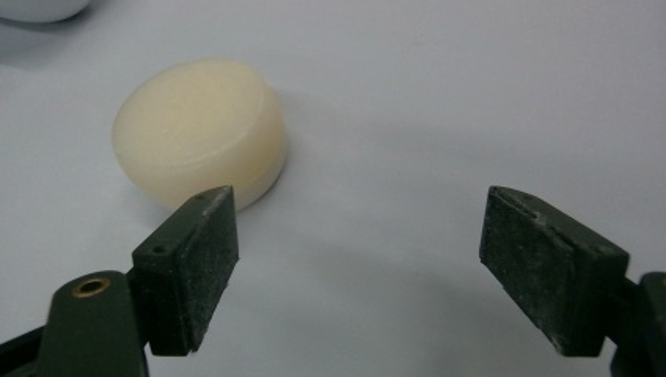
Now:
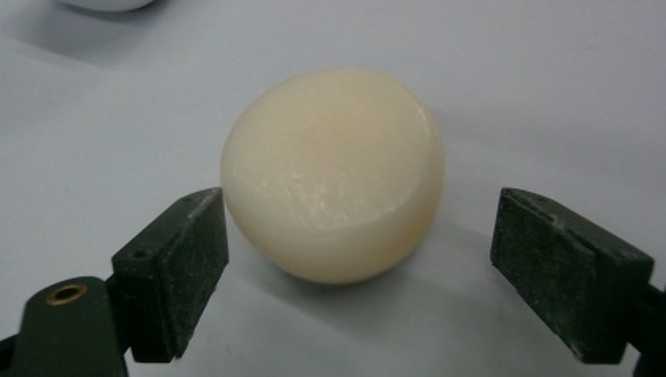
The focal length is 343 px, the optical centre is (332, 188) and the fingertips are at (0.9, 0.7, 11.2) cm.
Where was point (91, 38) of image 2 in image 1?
[20, 46]
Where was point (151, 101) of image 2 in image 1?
[73, 98]
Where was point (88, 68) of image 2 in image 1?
[16, 72]
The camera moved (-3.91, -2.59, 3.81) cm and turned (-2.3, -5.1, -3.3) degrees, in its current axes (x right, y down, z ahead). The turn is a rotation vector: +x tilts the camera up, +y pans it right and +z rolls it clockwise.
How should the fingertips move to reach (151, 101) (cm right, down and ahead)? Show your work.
Same point in image 1: (73, 98)
Lens distortion: small
With the camera's turn undone = (73, 98) rotated by (2.3, 5.1, 3.3) degrees = (121, 76)
Disparity in x = 121 − 151 = -30 px
Pixels from centre = 121 − 332 = -211 px
Depth = (focal length × move right − pixels from centre × move ahead) / disparity = (343 × (-3.91) − (-211) × 3.81) / (-30) = (-1341.13 − (-803.91)) / (-30) = -537.22 / (-30) = 17.9 cm
Right of the camera = (x − centre x) × depth / focal length = (151 − 332) × 17.9 / 343 = -9.4 cm
Down from the camera = (y − centre y) × depth / focal length = (101 − 188) × 17.9 / 343 = -4.5 cm
Offset = (right, down, depth) − fingertips = (-9.4, -4.5, 17.9) − (0.9, 0.7, 11.2) = (-10.3, -5.2, 6.7) cm
If I closed now, would that point be between the fingertips? no
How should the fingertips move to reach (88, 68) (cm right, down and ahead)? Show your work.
Same point in image 1: (16, 72)
Lens distortion: small
With the camera's turn undone = (16, 72) rotated by (2.3, 5.1, 3.3) degrees = (71, 49)
Disparity in y = 49 − 68 = -19 px
Pixels from centre = 49 − 188 = -139 px
Depth = (focal length × move down − pixels from centre × move ahead) / disparity = (343 × (-2.59) − (-139) × 3.81) / (-19) = (-888.37 − (-529.59)) / (-19) = -358.78 / (-19) = 18.9 cm
Right of the camera ≈ -13.6 cm
Down from the camera ≈ -6.7 cm
Offset = (right, down, depth) − fingertips = (-13.6, -6.7, 18.9) − (0.9, 0.7, 11.2) = (-14.5, -7.4, 7.7) cm
If I closed now, would that point be between the fingertips? no
